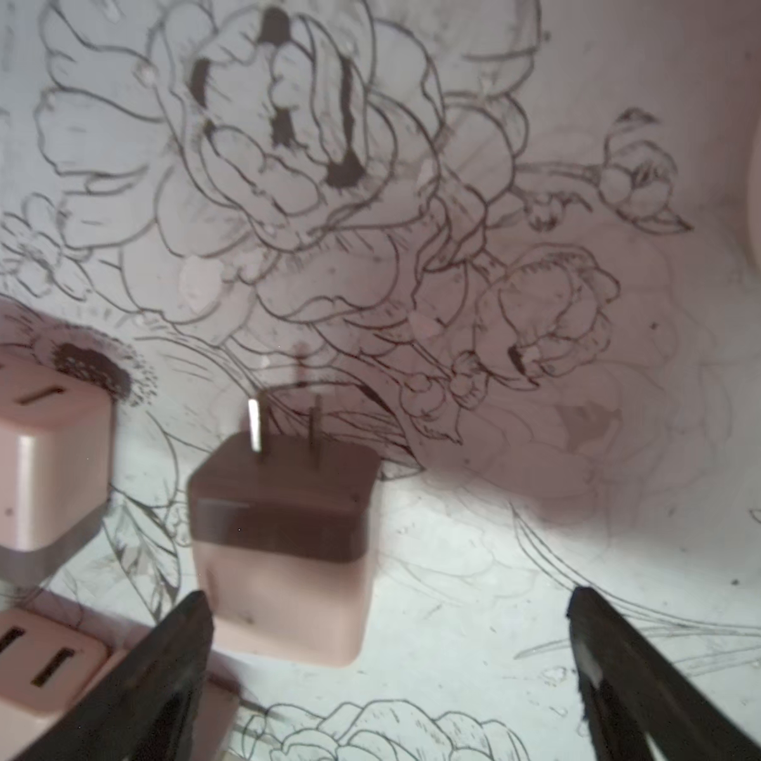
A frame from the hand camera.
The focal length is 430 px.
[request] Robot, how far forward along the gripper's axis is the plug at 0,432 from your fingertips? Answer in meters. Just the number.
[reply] 0.017
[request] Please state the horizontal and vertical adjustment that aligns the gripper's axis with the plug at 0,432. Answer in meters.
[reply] left: 0.088; up: 0.034
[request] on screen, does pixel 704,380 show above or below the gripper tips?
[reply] above
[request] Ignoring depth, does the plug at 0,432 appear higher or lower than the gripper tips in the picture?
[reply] higher
